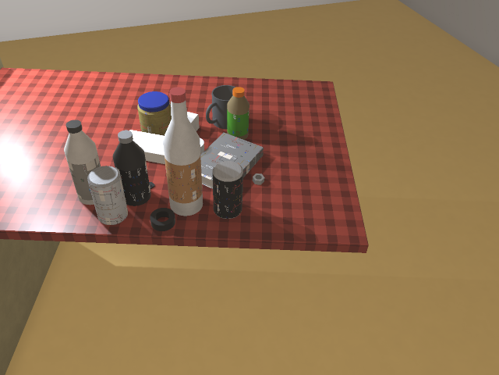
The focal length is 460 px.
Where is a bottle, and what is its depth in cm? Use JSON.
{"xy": [80, 159], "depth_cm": 97.3}
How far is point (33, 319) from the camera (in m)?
1.75
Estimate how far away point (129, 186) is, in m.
1.02
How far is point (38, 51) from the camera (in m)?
3.28
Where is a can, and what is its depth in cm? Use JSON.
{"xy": [107, 194], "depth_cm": 95.5}
